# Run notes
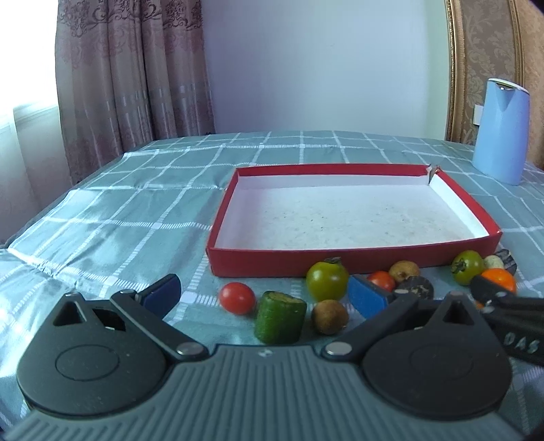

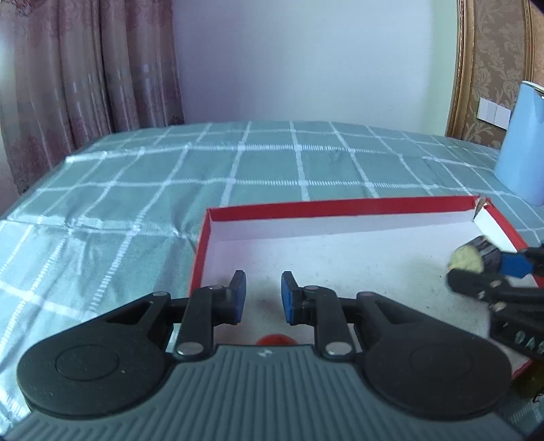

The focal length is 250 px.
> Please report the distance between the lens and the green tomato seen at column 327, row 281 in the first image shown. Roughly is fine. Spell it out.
one hundred eighty-two millimetres
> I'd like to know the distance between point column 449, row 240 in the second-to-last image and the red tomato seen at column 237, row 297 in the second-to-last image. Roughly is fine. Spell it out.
two hundred fifty millimetres
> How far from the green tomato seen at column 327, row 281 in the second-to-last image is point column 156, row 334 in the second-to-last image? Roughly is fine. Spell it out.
one hundred forty-two millimetres
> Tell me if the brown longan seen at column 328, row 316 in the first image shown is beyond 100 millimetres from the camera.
yep
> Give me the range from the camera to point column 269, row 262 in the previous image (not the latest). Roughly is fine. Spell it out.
two hundred eight millimetres
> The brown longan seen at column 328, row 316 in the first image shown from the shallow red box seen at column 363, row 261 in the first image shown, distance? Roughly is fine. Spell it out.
sixty-three millimetres
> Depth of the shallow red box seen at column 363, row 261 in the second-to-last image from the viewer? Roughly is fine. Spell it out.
two hundred one millimetres
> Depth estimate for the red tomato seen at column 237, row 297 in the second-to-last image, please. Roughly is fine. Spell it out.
one hundred eighty-three millimetres
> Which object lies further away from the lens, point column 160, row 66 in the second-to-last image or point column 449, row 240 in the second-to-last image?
point column 160, row 66 in the second-to-last image
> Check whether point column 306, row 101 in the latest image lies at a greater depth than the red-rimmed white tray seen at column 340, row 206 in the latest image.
yep
